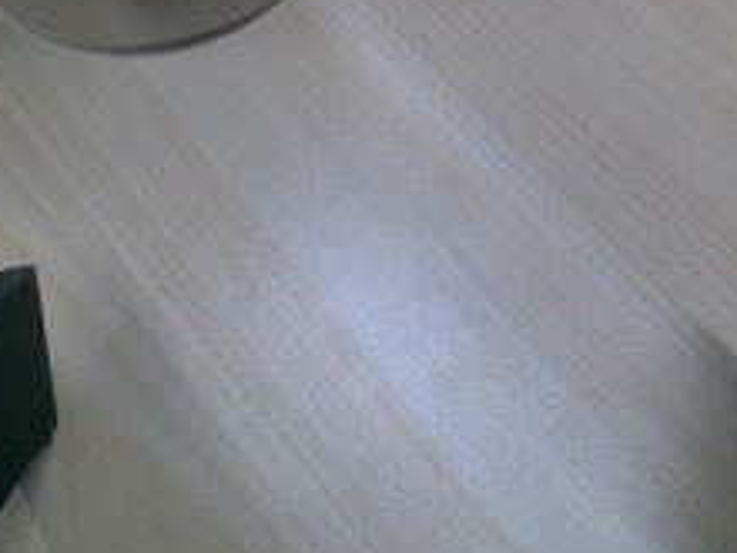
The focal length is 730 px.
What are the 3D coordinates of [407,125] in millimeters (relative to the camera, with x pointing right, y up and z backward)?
(8, 32, -155)

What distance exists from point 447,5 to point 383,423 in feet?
0.33

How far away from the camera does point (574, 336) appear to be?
0.441ft

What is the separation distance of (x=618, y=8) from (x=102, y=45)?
0.399 feet

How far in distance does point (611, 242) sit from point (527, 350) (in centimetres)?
2.9

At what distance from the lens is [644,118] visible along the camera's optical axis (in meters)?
0.16

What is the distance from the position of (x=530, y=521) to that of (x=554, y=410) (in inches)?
0.76

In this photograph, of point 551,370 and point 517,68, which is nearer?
point 551,370

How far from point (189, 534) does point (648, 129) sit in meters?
0.12

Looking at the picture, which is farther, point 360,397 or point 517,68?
point 517,68

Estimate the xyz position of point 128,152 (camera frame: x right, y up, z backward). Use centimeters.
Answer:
(-5.1, 2.6, -15.1)

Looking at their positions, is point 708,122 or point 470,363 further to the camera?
point 708,122

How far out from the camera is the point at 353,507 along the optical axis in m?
0.12

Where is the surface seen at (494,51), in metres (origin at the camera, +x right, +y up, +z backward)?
(0.028, 0.051, -0.165)

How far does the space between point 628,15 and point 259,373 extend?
0.12 meters

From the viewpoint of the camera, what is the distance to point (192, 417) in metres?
0.13

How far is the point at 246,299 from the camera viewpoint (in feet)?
0.44

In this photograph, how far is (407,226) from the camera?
14.4cm

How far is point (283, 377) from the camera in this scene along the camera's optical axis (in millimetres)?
129

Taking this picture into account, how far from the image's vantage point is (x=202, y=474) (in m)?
0.12

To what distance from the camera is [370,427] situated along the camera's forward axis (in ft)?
0.41
